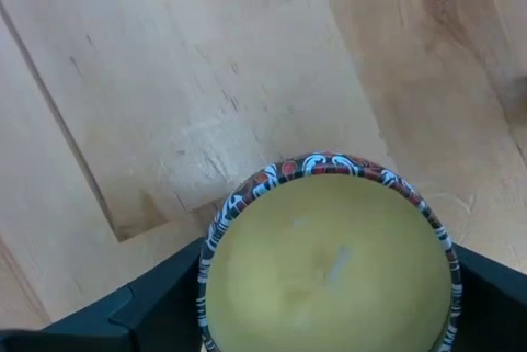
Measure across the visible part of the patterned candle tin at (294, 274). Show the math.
Actual span ≈ 5.9 cm
Edges: (198, 274), (460, 274)
Apparent span = 460 − 198 = 262 px
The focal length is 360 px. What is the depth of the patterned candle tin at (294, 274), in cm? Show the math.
Distance = focal length × actual span / apparent span = 360 × 5.9 / 262 = 8.1 cm
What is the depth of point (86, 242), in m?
0.111
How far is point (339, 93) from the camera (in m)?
0.105
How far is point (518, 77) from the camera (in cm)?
10.4
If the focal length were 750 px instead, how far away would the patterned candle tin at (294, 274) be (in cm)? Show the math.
Distance = focal length × actual span / apparent span = 750 × 5.9 / 262 = 16.9 cm
